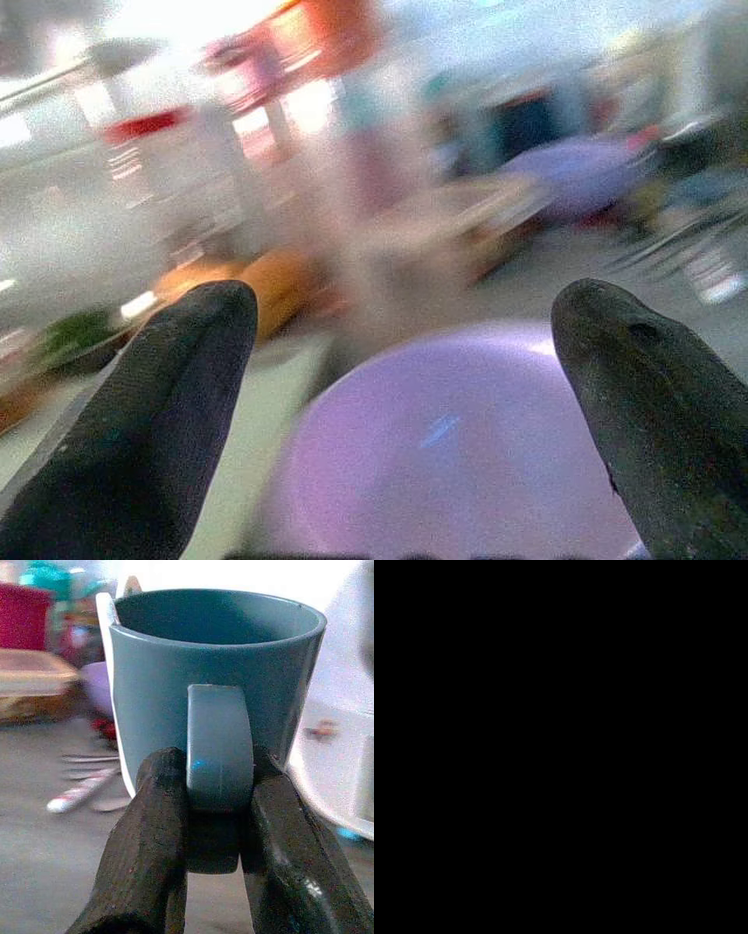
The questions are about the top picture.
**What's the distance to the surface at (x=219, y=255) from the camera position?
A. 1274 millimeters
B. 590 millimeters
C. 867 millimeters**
B.

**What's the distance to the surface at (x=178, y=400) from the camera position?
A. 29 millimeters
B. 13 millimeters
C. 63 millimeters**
C.

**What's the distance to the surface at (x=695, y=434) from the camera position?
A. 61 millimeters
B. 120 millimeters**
A.

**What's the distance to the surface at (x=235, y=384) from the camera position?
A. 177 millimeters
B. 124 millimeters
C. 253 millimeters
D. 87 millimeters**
D.

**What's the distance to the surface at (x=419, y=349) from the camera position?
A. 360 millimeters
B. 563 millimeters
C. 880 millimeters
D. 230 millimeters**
D.

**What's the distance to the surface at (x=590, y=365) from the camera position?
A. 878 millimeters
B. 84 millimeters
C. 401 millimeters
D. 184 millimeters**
B.

